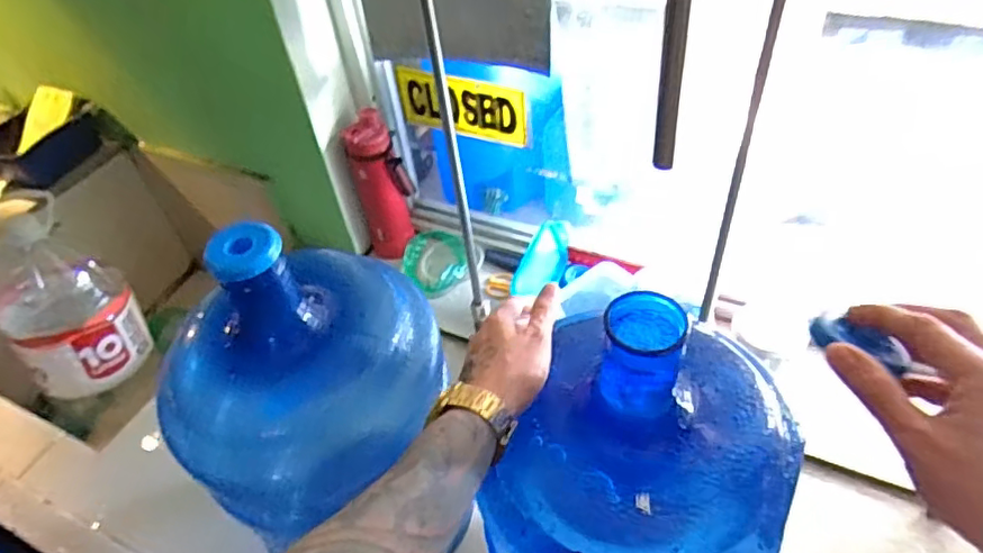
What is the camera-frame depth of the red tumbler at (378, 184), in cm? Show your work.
Opposite edges: (361, 108), (402, 256)
Actual span across the line of sight ≈ 26.1 cm
Apparent span = √((402 − 361)² + (256 − 108)²) = 154 px
Focal length ≈ 650 px
Depth = focal length × actual span / apparent span = 650 × 26.1 / 154 = 110.2 cm
